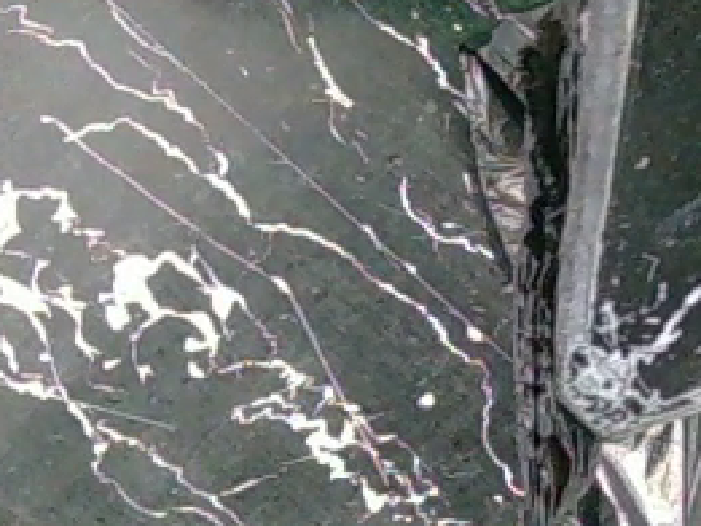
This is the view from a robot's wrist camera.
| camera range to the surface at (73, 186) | 37 centimeters |
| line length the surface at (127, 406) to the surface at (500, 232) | 13 centimeters |
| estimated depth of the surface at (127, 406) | 35 centimeters |
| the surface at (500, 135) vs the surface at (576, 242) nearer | the surface at (576, 242) |
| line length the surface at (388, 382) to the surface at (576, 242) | 24 centimeters |
